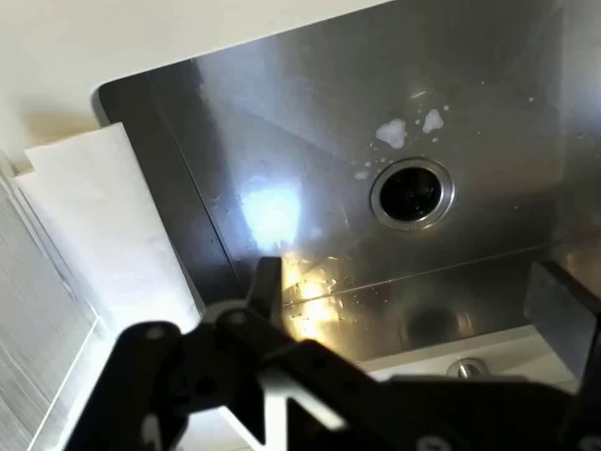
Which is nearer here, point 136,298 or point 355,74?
point 136,298

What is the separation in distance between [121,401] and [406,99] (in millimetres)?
546

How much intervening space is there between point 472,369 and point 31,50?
0.562 metres

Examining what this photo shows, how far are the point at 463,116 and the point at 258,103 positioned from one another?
10.35 inches

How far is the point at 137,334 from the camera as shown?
107 mm

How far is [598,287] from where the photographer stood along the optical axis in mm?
656

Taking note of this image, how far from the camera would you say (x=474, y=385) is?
3.69 inches

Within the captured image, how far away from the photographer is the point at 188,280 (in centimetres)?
49.0

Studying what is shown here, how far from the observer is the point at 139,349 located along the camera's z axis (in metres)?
0.103

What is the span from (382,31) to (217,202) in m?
0.305

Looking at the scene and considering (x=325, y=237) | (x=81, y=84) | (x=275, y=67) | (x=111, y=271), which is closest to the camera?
(x=81, y=84)

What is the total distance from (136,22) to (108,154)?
0.113m

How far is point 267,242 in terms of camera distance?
677mm

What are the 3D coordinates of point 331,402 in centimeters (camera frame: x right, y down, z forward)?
(0.6, 3.1, 8.1)

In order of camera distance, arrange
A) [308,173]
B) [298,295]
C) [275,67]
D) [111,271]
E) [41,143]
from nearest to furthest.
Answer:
[41,143] < [111,271] < [275,67] < [308,173] < [298,295]

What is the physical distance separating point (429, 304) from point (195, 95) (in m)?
0.432

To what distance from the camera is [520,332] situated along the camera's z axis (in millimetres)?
565

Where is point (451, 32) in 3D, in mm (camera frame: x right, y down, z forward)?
(175, -225, 528)

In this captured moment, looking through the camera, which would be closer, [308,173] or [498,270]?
[308,173]

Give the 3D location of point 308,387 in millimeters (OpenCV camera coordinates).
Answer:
(2, 30, 85)

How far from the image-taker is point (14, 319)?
1.336 ft

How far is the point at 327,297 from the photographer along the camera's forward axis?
0.731m

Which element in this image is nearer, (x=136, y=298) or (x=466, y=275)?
(x=136, y=298)
